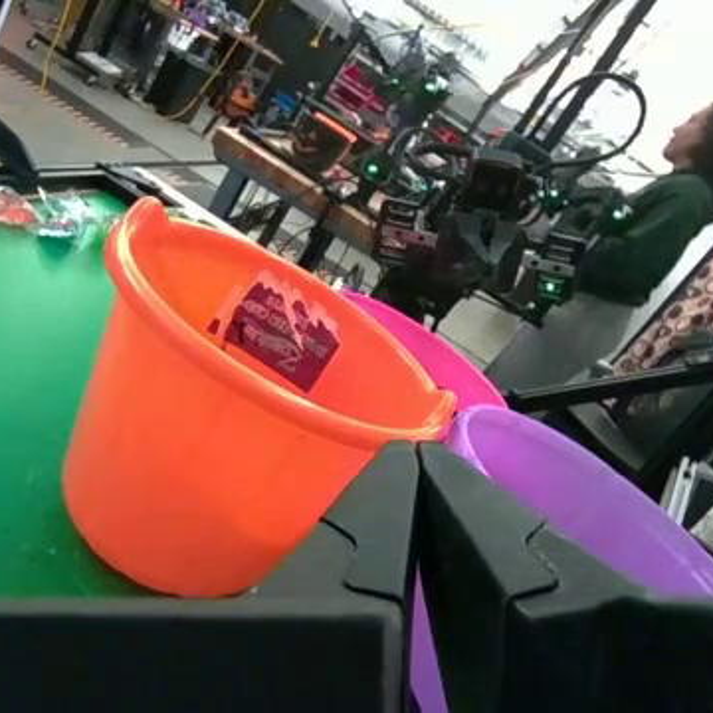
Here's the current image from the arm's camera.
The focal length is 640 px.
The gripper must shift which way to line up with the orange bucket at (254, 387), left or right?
left
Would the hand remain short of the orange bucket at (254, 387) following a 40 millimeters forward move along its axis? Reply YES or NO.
YES
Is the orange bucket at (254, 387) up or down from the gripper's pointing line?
down
